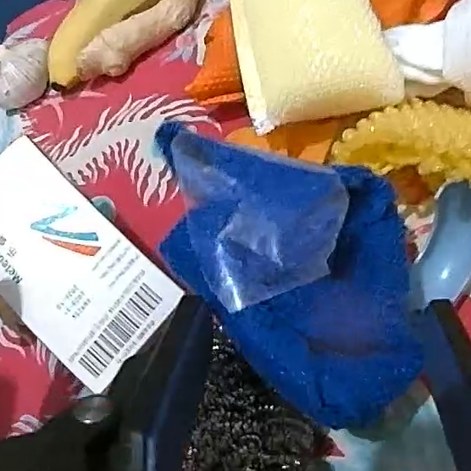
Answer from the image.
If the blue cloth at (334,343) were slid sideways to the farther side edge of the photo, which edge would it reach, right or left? Left.
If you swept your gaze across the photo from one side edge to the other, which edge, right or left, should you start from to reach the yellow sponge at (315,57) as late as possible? Left.
